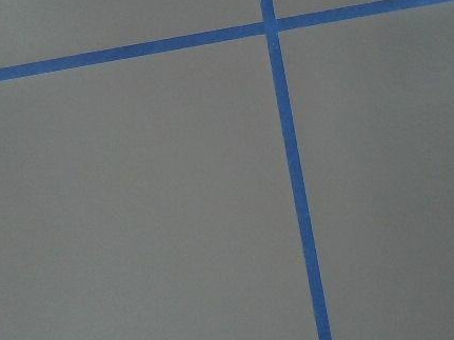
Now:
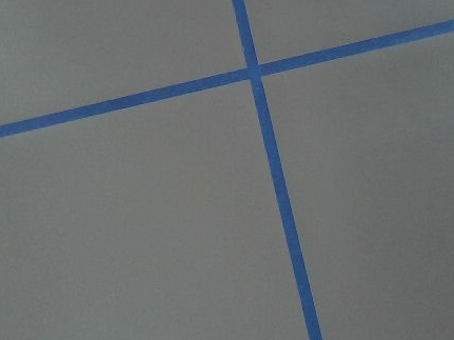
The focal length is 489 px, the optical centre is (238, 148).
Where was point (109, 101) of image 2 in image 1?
[116, 49]
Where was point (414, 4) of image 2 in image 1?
out of view
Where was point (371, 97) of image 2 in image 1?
[391, 59]
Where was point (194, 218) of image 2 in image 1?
[200, 175]
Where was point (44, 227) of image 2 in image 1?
[44, 177]
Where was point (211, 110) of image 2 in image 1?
[223, 64]
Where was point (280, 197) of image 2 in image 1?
[291, 158]
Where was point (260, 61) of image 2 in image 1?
[277, 15]
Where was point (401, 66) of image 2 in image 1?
[425, 29]
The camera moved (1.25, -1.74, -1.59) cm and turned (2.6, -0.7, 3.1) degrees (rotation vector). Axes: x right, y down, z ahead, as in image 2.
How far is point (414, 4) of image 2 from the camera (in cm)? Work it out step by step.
In image 1: out of view, so can't triangulate
Depth: about 41.3 cm
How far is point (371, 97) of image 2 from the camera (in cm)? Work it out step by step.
In image 1: (391, 59)
Lens distortion: small
Without the rotation = (391, 59) rotated by (-2.6, 0.7, -3.1) degrees = (392, 73)
Parallax in y = 73 - 97 = -24 px
Pixels from centre = 73 - 148 = -75 px
Depth = (focal length * move down - pixels from centre * move ahead) / parallax = (489 * (-1.74) - (-75) * (-1.59)) / (-24) = (-850.86 - 119.25) / (-24) = -970.11 / (-24) = 40.4 cm
